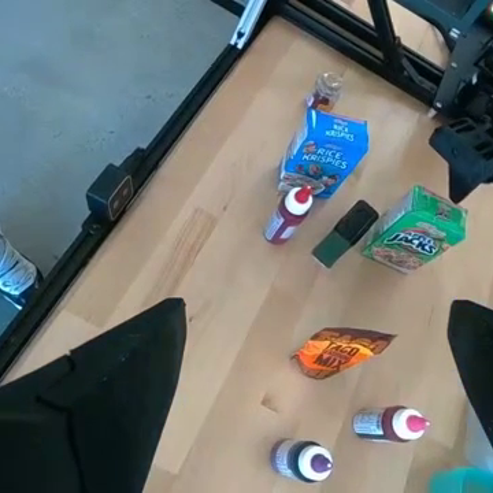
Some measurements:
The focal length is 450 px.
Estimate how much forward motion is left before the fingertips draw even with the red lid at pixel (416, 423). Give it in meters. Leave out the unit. 0.236
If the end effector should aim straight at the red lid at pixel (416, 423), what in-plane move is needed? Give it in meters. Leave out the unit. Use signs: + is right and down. (0.118, 0.251)
